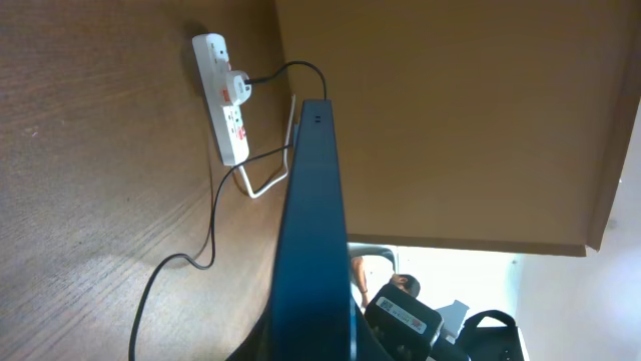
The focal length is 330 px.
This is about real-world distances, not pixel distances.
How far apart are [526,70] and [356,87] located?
0.391 meters

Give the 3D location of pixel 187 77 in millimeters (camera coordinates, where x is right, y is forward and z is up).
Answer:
(-191, 464, 148)

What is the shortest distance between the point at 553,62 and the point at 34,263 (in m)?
0.936

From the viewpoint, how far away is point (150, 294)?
1.264ft

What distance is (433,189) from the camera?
35.58 inches

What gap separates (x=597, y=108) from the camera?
73.4cm

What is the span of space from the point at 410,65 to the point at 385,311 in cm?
71.0

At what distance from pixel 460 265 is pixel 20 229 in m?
3.353

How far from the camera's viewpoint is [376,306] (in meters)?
0.199

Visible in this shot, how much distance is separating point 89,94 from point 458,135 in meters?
0.770

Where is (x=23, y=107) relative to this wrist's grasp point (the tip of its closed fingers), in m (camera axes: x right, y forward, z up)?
(-0.240, 0.165, 0.093)

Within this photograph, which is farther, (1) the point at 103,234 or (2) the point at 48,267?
(1) the point at 103,234

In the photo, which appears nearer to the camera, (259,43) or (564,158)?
(259,43)

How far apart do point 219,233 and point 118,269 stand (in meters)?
0.196

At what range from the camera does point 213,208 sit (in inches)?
20.42

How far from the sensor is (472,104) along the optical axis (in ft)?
2.584

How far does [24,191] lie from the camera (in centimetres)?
25.9

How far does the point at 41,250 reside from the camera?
0.270 m

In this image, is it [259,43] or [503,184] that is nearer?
[259,43]

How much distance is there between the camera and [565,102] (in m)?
0.742

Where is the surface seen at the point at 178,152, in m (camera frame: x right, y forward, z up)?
(-0.193, 0.440, 0.038)

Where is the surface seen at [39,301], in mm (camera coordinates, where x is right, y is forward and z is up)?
(-234, 267, -100)

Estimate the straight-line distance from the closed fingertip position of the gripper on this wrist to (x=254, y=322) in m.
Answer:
0.618

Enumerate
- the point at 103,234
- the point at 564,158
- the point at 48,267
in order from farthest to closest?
the point at 564,158
the point at 103,234
the point at 48,267

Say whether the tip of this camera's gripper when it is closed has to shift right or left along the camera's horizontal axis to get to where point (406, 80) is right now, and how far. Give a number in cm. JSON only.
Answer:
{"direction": "right", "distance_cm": 21.0}

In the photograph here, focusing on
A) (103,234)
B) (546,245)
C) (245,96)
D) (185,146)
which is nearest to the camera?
(103,234)

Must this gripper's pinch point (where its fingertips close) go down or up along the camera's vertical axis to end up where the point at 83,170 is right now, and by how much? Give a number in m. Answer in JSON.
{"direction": "up", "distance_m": 0.043}
